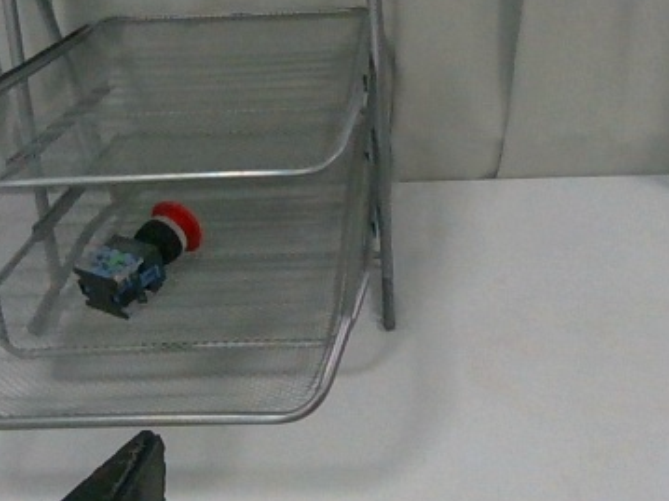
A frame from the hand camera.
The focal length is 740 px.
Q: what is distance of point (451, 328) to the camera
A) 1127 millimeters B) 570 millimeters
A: B)
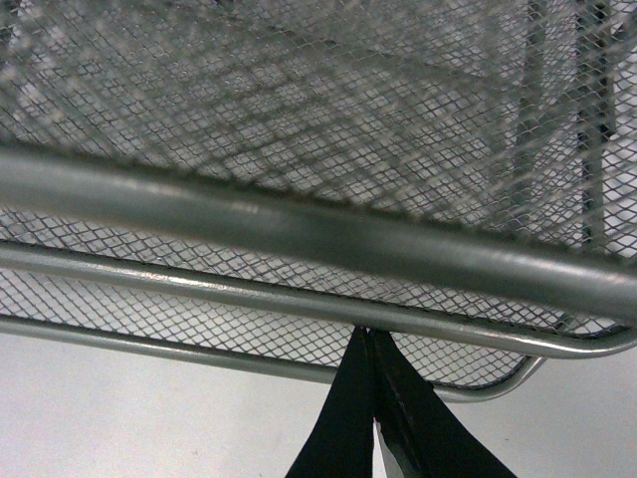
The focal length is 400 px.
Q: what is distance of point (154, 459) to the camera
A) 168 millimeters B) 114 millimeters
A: A)
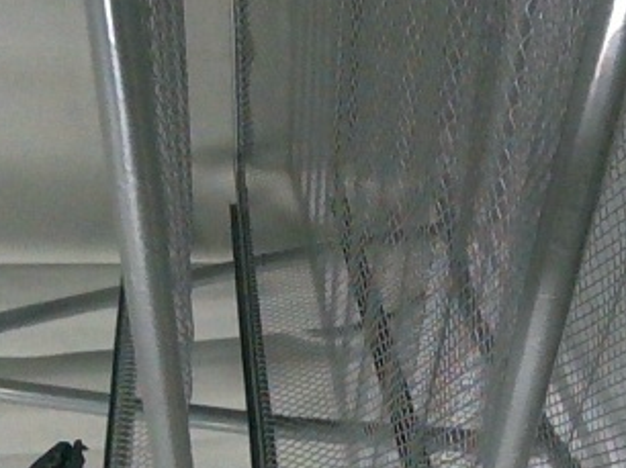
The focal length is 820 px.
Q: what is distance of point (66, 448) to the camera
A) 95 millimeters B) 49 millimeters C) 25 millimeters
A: A)
